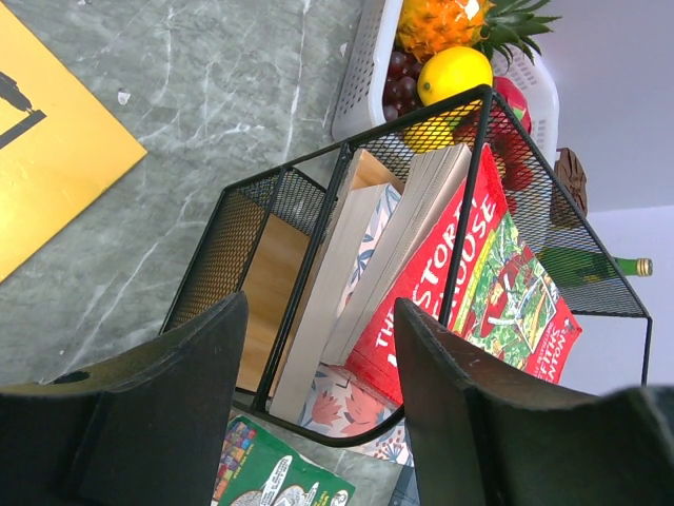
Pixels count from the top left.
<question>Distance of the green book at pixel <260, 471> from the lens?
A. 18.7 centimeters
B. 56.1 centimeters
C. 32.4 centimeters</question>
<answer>C.</answer>
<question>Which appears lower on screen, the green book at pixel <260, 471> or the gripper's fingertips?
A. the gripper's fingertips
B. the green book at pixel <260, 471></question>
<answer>B.</answer>
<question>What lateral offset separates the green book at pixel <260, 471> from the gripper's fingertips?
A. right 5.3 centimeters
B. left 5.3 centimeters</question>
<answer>B.</answer>
